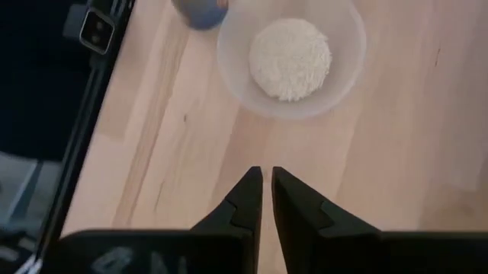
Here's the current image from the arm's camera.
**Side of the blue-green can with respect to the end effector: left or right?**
Left

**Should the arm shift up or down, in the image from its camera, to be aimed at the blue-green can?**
Up

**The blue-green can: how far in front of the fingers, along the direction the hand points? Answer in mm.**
About 228 mm

